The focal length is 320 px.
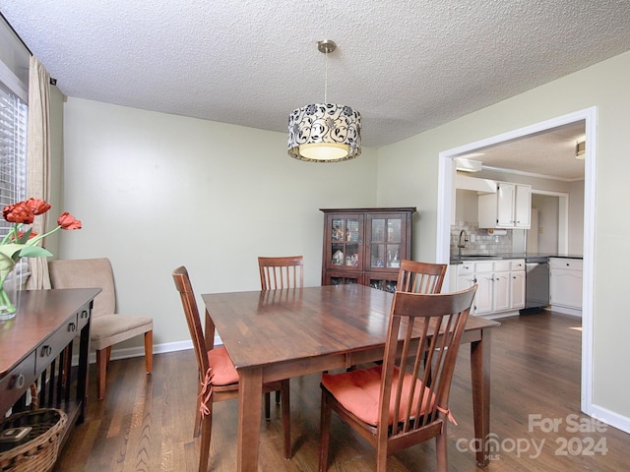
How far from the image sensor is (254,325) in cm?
154

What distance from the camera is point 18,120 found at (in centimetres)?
218

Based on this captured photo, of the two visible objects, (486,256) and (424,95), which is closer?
(424,95)

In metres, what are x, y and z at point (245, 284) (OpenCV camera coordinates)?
(-0.76, 0.53, 3.45)

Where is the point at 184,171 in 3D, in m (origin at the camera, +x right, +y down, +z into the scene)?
(-1.32, -0.65, 3.19)

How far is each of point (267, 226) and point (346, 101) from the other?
1569 millimetres

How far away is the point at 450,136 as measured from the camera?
316 centimetres

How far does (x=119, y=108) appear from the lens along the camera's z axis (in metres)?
2.93

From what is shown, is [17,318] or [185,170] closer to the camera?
[17,318]

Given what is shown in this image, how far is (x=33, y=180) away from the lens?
2.08m

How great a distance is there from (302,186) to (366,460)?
2.78 meters

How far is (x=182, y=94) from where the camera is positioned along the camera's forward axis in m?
2.66

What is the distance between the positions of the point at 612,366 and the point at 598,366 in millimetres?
75

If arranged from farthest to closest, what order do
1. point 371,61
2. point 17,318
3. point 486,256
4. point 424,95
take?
point 486,256 > point 424,95 > point 371,61 > point 17,318

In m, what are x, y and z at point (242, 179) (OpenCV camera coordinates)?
(-0.79, -0.62, 3.44)

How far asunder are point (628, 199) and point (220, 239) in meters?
3.26

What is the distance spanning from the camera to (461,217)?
5137mm

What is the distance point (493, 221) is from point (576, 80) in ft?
9.93

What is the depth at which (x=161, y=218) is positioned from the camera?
3111 millimetres

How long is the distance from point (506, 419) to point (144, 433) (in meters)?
2.25

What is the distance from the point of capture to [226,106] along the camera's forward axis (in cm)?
290

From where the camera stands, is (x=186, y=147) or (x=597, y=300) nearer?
(x=597, y=300)

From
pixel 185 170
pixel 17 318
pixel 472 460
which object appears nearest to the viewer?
pixel 17 318
